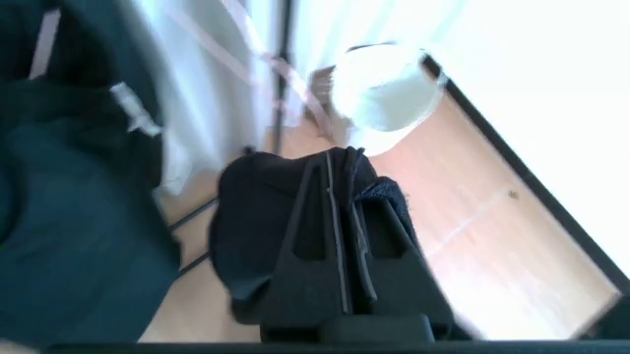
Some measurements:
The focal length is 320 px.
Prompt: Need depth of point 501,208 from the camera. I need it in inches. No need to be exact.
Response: 58 inches.

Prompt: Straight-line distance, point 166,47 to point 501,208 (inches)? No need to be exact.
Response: 58 inches.

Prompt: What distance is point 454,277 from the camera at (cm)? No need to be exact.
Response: 133 centimeters.

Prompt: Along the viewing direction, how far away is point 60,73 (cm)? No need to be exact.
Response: 37 centimeters.

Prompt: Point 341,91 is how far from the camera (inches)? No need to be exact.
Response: 58 inches.

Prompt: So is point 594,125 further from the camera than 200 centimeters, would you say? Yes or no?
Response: No.

